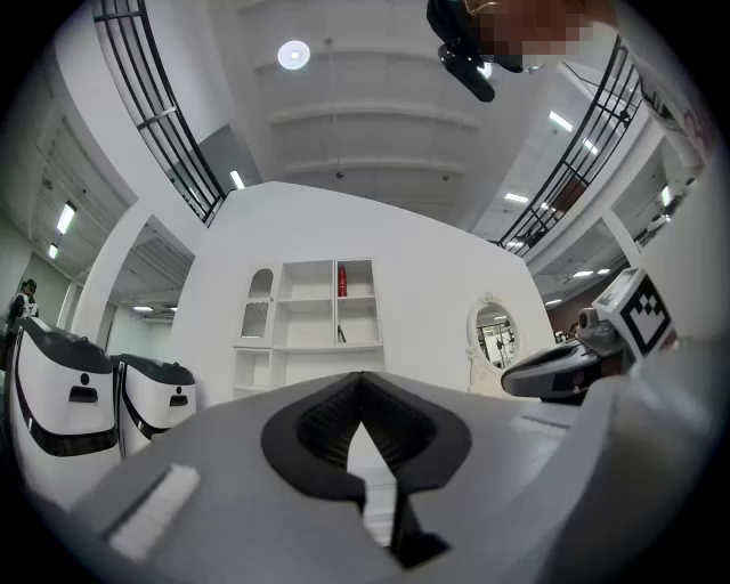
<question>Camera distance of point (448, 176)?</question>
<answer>Approx. 3.96 meters</answer>
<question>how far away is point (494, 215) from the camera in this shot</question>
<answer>Approx. 4.35 meters</answer>
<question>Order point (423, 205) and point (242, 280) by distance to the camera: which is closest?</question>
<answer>Point (242, 280)</answer>
